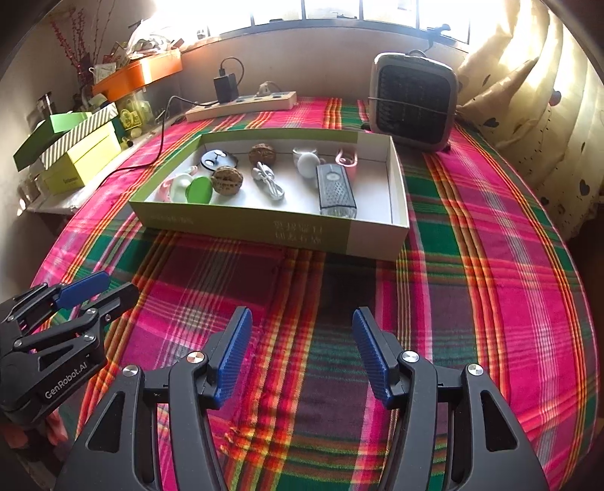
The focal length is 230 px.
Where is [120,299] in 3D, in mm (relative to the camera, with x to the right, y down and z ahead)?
(-124, 32, 122)

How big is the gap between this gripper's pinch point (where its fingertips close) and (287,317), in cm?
1.4

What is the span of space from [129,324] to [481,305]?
0.263m

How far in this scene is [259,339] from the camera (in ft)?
0.427

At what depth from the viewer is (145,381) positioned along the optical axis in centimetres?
6.1

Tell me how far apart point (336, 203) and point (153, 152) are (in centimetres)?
37.7

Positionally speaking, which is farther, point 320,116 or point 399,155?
point 320,116

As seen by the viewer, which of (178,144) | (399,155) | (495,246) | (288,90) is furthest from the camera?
(288,90)

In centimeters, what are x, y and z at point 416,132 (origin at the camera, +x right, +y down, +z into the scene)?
(15.0, -15.7, 24.5)

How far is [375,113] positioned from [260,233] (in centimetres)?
23.2

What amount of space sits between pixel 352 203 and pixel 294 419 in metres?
0.146

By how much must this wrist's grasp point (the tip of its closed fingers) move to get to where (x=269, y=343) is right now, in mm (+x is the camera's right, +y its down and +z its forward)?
(-19, 17, 0)

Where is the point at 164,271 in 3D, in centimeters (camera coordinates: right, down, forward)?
(-11.1, 1.5, 16.7)

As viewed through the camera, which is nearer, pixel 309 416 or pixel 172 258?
pixel 309 416

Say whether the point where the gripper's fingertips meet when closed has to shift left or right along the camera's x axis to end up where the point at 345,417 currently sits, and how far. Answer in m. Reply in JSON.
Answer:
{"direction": "right", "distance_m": 0.023}

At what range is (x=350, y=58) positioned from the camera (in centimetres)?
40.2

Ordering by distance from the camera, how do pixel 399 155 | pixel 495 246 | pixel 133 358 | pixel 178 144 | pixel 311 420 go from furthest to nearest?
pixel 178 144, pixel 399 155, pixel 495 246, pixel 133 358, pixel 311 420

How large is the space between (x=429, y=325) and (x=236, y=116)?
1.573 ft

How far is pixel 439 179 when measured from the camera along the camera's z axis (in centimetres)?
22.5

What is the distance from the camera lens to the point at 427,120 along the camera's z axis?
0.227 m

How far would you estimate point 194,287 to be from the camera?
0.155m

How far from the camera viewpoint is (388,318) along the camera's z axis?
5.24 inches

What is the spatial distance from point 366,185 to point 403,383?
18.7cm

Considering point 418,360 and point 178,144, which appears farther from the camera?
point 178,144

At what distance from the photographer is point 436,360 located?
0.112m

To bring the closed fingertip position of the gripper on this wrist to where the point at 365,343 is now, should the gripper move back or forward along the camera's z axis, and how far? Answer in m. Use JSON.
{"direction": "back", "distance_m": 0.036}

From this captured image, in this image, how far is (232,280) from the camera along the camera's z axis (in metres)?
0.159
